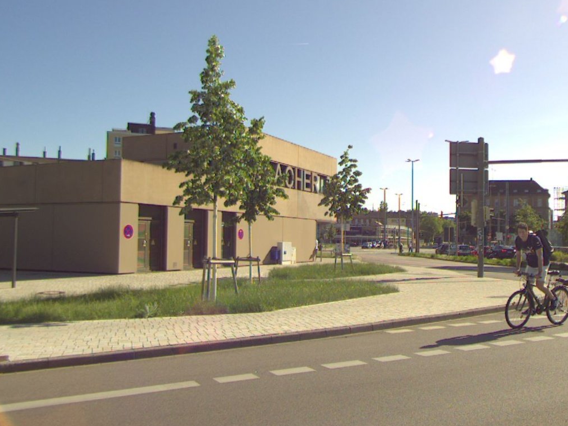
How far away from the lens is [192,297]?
11.9 m

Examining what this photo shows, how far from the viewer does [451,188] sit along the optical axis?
2527 centimetres

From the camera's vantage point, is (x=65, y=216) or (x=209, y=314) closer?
(x=209, y=314)

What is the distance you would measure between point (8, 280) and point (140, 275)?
14.1 ft

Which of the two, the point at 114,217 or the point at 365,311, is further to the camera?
the point at 114,217

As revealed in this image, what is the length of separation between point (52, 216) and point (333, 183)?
12.5m

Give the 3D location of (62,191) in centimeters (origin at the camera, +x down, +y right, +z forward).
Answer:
(-90, -951, 2476)

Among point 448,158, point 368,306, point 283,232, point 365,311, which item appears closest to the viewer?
point 365,311

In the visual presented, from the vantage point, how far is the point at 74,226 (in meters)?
24.3

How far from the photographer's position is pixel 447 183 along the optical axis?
83.1ft

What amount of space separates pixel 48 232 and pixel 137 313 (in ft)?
52.9

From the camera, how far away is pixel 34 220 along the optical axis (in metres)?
25.5

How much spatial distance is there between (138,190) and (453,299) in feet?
51.5

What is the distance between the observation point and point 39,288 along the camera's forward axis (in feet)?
56.0

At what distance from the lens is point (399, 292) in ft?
47.4

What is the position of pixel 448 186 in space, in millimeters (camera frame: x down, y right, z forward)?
(-1175, 7642, 25284)

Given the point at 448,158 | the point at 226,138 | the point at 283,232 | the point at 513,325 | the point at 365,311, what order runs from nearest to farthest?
the point at 513,325 < the point at 365,311 < the point at 226,138 < the point at 448,158 < the point at 283,232

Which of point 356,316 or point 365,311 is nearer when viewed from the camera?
point 356,316

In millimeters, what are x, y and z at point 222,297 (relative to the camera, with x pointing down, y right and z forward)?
(1685, -1266, 11654)

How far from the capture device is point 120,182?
2326cm

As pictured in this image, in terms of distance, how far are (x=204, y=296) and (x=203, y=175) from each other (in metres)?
2.81

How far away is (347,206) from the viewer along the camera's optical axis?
2573 centimetres

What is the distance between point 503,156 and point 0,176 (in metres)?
23.3
